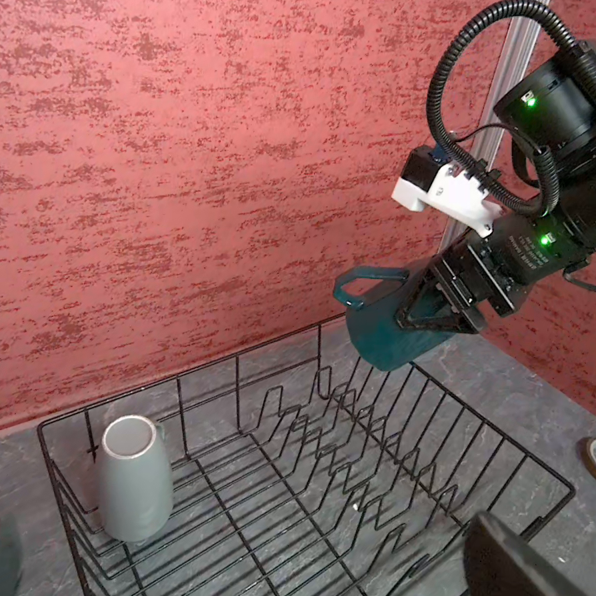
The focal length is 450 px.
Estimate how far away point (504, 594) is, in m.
0.081
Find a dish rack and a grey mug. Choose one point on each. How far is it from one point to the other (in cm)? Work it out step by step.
Dish rack: at (297, 579), depth: about 47.5 cm
Grey mug: at (137, 487), depth: about 43.9 cm
Gap across the image: about 19.2 cm
Depth gap = 47.5 - 43.9 = 3.6 cm
Distance = sqrt(gap across the image^2 + depth gap^2) = sqrt(19.2^2 + 3.6^2) = 19.5 cm
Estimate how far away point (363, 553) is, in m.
0.504
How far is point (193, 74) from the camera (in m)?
0.511
